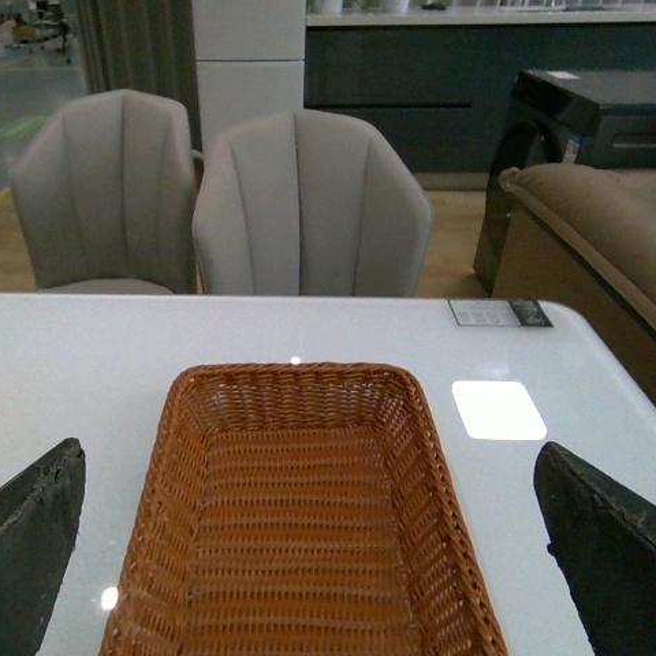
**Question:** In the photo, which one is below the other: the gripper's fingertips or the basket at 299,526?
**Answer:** The basket at 299,526.

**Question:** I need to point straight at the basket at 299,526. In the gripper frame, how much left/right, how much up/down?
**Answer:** 2.1 centimetres right, 30.7 centimetres down.

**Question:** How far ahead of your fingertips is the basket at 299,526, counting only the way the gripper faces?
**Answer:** 24.5 centimetres.

